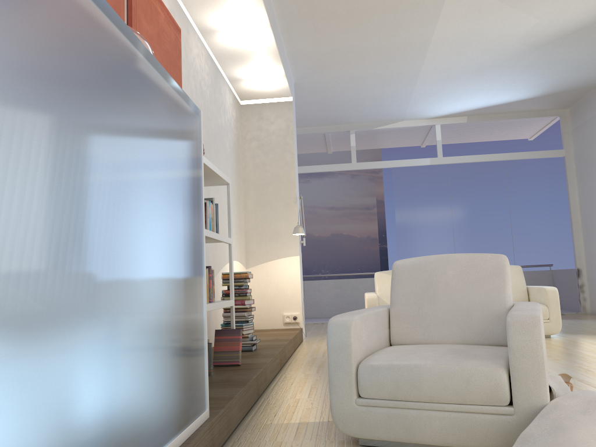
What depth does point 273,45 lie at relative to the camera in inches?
215

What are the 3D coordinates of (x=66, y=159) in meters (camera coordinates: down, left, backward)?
(-0.15, 0.54, -1.21)

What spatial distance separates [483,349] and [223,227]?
12.0 feet

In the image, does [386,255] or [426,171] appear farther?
[386,255]

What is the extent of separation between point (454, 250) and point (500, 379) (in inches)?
287

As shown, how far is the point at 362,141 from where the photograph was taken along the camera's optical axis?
1031 centimetres

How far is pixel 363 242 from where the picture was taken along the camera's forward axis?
52.1ft

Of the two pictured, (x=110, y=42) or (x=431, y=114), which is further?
(x=431, y=114)

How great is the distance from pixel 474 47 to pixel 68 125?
627cm

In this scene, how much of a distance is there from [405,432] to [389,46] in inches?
206

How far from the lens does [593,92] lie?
821 centimetres

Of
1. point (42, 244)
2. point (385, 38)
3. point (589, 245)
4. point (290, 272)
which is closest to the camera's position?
point (42, 244)

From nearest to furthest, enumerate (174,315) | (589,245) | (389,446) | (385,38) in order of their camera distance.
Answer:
(174,315) < (389,446) < (385,38) < (589,245)

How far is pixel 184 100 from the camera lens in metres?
2.17

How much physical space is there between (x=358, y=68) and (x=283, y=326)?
3.58 meters

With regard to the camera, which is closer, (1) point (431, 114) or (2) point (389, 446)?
(2) point (389, 446)

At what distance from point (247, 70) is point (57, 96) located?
5.07 meters

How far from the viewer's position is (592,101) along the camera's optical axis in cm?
823

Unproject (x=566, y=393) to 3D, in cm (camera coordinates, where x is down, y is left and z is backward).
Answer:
(67, -106, -204)

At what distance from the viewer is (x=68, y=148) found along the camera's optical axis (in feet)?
4.02

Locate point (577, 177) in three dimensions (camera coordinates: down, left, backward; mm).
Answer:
(-789, -4827, -8910)

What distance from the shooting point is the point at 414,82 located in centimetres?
756

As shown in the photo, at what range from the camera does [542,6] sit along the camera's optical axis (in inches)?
219
